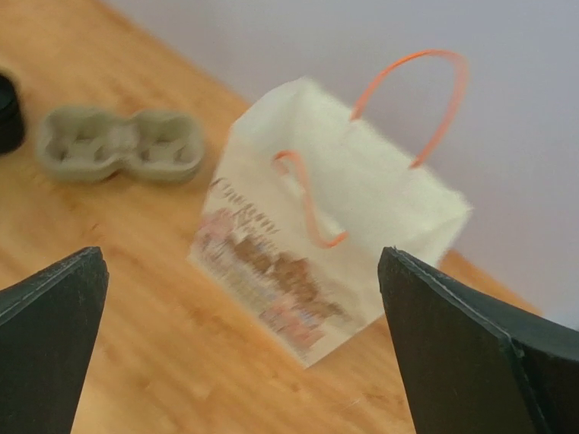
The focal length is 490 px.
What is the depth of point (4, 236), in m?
0.610
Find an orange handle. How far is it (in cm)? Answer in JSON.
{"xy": [446, 54], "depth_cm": 56.7}
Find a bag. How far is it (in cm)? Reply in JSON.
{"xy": [274, 259], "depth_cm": 50.3}
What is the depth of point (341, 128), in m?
0.491
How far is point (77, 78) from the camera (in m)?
0.761
